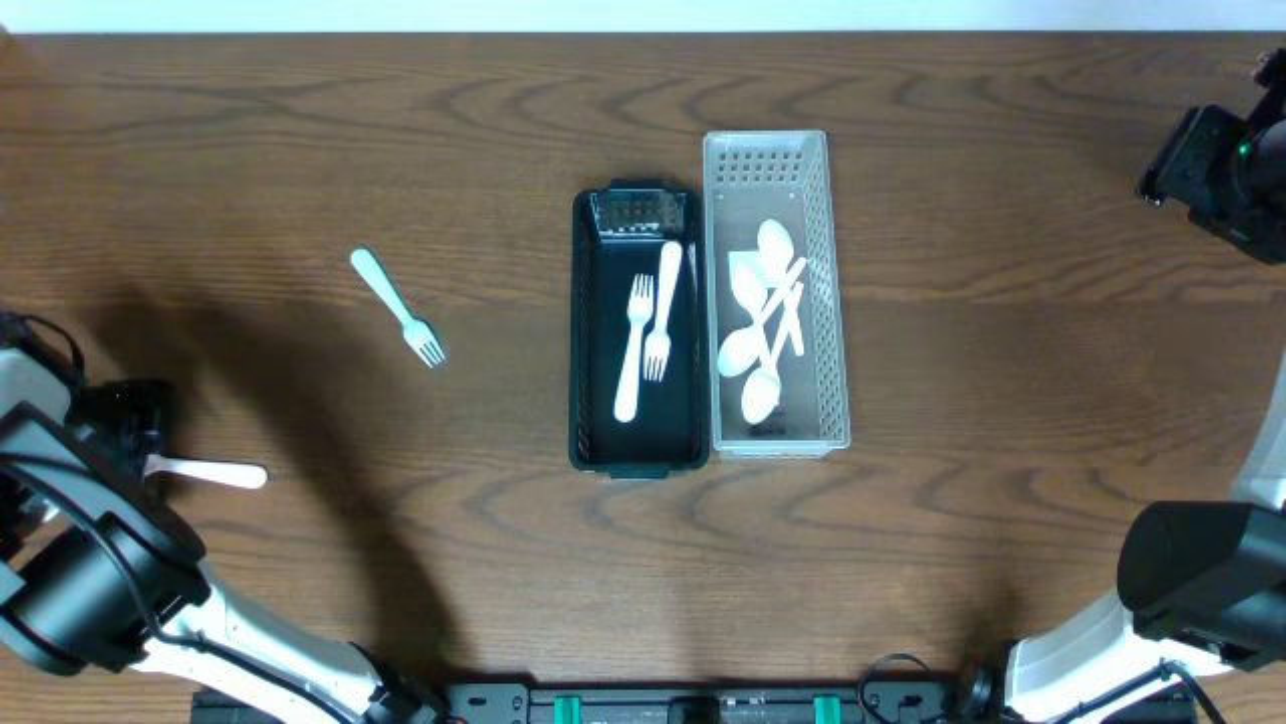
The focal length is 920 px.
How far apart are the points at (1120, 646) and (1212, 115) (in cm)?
35.8
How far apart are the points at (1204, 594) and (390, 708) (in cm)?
53.4
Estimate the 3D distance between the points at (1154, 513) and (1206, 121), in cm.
28.9
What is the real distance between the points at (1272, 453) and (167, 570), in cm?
57.2
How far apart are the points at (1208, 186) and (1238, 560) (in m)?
0.308
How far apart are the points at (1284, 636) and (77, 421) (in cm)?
81.7
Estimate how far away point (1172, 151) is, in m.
0.642
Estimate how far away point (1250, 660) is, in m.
0.490
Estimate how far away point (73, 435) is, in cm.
50.6
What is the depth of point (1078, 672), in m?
0.591
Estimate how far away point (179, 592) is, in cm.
51.3
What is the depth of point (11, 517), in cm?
50.6
